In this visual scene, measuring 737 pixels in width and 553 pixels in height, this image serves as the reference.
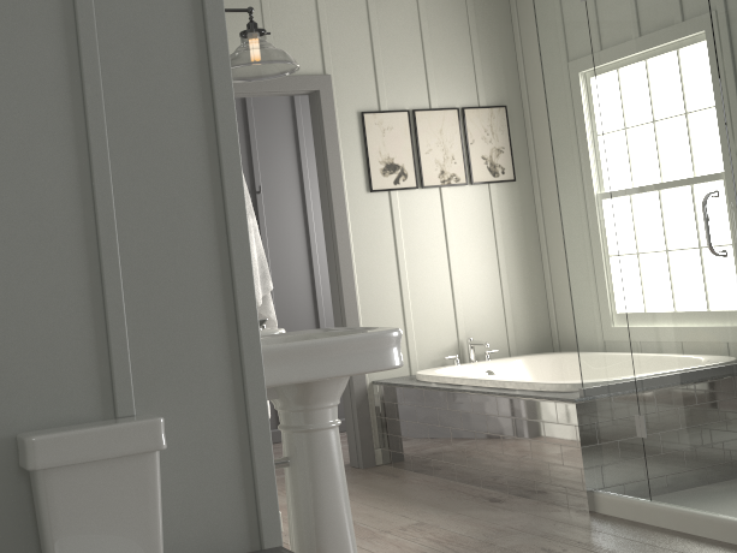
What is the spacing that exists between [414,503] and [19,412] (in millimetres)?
2870

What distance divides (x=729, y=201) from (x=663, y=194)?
30 cm

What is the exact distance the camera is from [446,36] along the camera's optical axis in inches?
251

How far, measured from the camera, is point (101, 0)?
2535mm

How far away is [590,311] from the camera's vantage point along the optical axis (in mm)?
4490

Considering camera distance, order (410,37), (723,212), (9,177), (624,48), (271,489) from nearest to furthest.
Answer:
1. (9,177)
2. (271,489)
3. (723,212)
4. (624,48)
5. (410,37)

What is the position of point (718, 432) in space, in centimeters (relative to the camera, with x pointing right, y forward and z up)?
(121, 399, -54)

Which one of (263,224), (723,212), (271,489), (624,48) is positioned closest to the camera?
(271,489)

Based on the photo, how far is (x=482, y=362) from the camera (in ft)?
20.3

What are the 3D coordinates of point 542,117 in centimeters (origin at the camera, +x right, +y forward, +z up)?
(102, 649, 95)

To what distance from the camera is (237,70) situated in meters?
2.93

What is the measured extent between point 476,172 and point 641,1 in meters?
2.42

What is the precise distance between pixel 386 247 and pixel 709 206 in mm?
2462

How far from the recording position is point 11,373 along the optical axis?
2389 millimetres

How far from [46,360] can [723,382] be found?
98.0 inches

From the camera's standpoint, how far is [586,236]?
14.6 feet

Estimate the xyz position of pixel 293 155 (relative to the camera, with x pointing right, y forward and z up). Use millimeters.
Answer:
(-511, 7314, 833)

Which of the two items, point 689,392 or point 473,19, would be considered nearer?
point 689,392

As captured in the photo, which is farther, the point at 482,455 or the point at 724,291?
the point at 482,455

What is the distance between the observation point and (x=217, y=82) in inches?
105

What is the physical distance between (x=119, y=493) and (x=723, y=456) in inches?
94.3

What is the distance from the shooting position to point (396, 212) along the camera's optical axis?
6.14m

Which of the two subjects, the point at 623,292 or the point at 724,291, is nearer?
the point at 724,291
